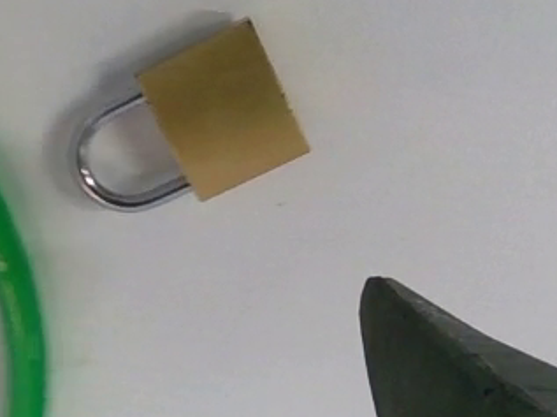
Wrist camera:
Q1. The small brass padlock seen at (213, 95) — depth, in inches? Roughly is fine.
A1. 7 inches.

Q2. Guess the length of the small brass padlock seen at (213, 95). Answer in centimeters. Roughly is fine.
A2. 6 centimeters.

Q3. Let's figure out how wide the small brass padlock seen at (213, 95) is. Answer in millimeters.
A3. 34 millimeters.

